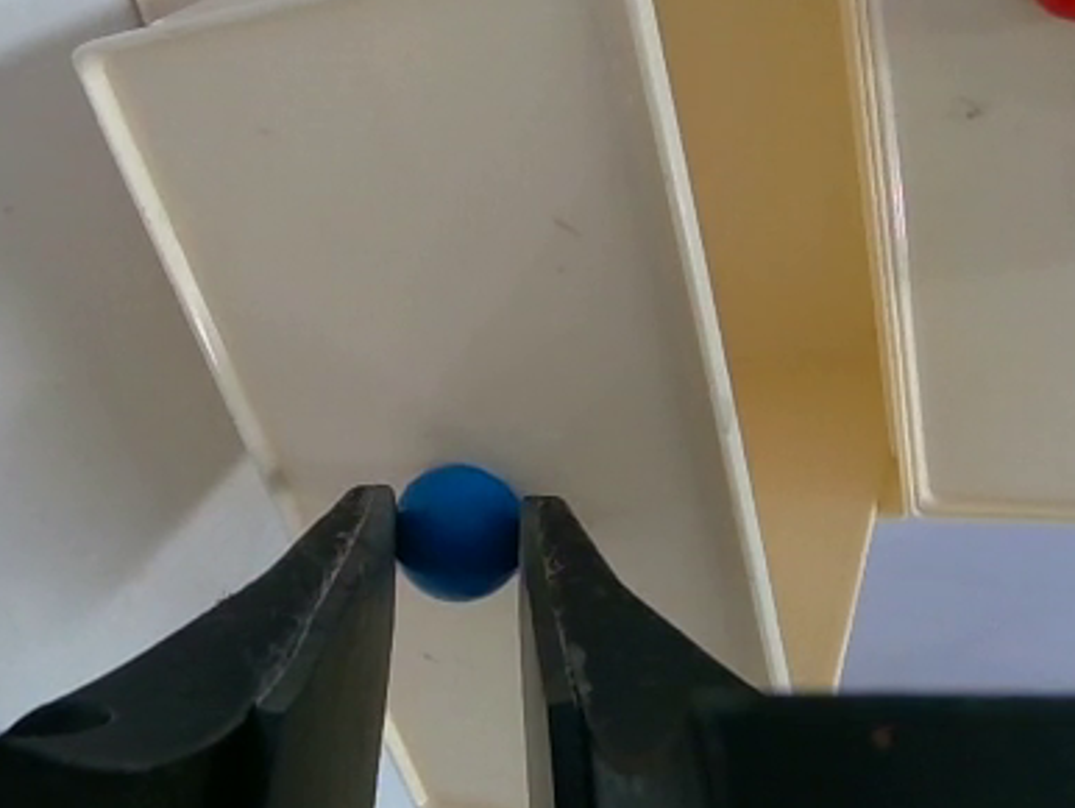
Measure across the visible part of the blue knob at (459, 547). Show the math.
Real size ≈ 1.9 cm
Endpoints: (459, 463), (459, 603)
Apparent size = 603 - 463 = 140 px
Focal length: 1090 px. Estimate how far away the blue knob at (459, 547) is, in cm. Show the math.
Distance from the camera = focal length * real size / apparent size = 1090 * 1.9 / 140 = 14.8 cm
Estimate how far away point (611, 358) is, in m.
0.133
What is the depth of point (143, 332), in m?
0.252
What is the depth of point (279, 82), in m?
0.131
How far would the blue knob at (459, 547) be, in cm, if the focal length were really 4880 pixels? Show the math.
Distance from the camera = focal length * real size / apparent size = 4880 * 1.9 / 140 = 66.2 cm
